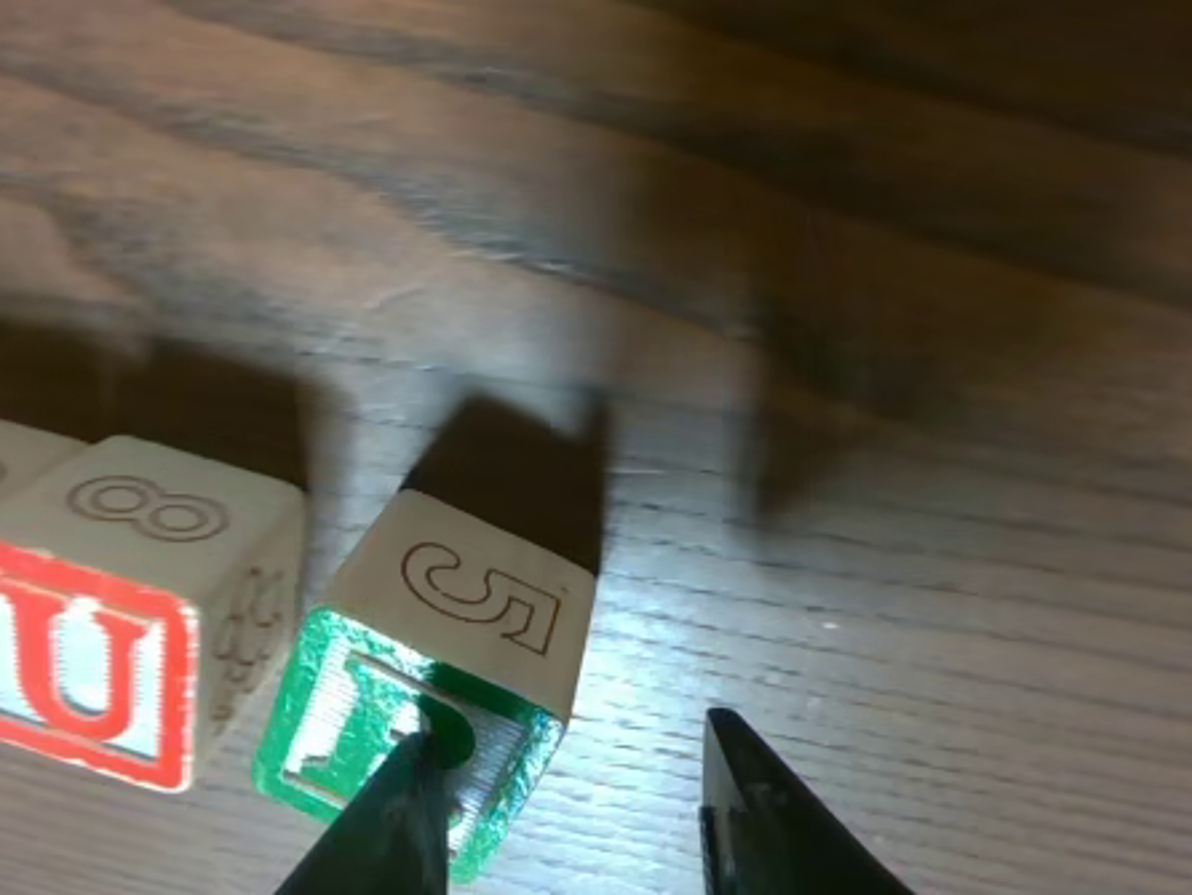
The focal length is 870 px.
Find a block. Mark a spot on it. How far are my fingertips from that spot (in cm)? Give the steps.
Where the fingertips would meet: at (540, 795), depth: about 9.5 cm
Block: at (126, 573), depth: about 9.4 cm
Forward = object depth - fingertip depth = 9.4 - 9.5 = -0.1 cm
Right of the fingertips: about -4.5 cm
Down from the fingertips: about -2.4 cm
Total distance = sqrt(forward^2 + right^2 + down^2) = sqrt((-0.1)^2 + (-4.5)^2 + (-2.4)^2) = 5.1 cm
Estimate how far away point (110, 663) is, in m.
0.10
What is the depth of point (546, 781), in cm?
13.3
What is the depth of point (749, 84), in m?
0.09
